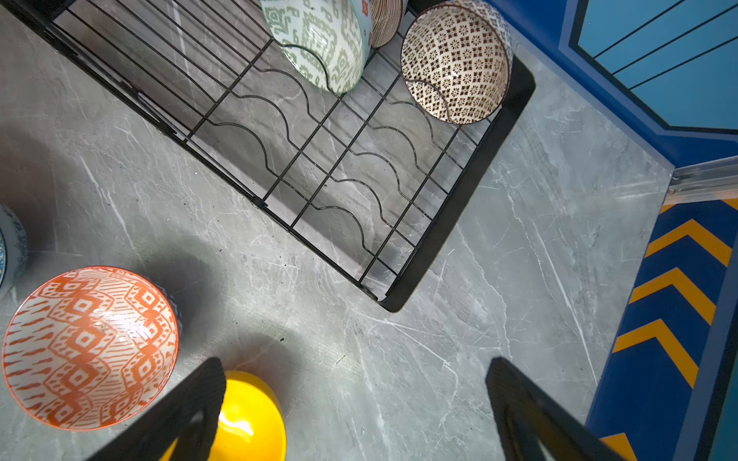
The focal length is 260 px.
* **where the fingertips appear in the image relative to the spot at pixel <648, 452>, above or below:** Above.
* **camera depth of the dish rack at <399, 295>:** 9.8 in.
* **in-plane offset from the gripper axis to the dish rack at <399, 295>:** 1.6 in right, then 3.2 in down.
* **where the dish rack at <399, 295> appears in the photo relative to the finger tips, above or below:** Above.
